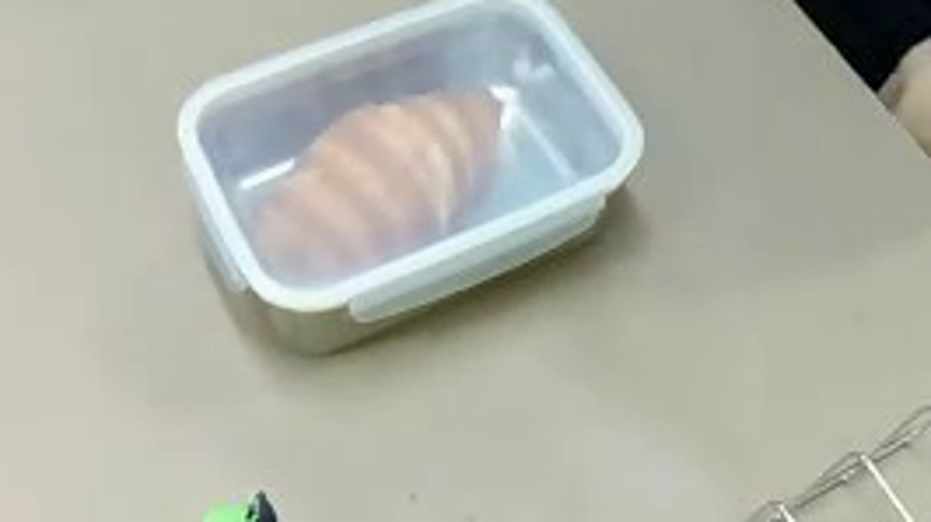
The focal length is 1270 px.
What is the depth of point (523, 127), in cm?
63.5
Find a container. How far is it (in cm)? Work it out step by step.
Position in the image: (565, 138)
Edges: (212, 244), (601, 68)
Size in pixels = √((601 − 212)² + (244 − 68)²) = 427 px
Real size ≈ 19.7 cm
Depth = focal length × real size ÷ size in pixels = 1270 × 19.7 ÷ 427 = 58.6 cm
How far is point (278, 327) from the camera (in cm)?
53.8
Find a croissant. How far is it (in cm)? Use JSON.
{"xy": [379, 187], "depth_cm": 55.8}
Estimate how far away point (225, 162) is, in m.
0.585
